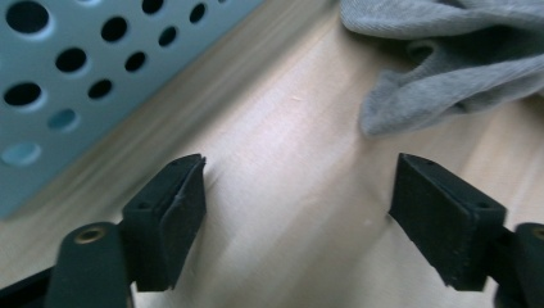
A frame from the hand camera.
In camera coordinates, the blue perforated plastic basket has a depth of 8.2 centimeters.
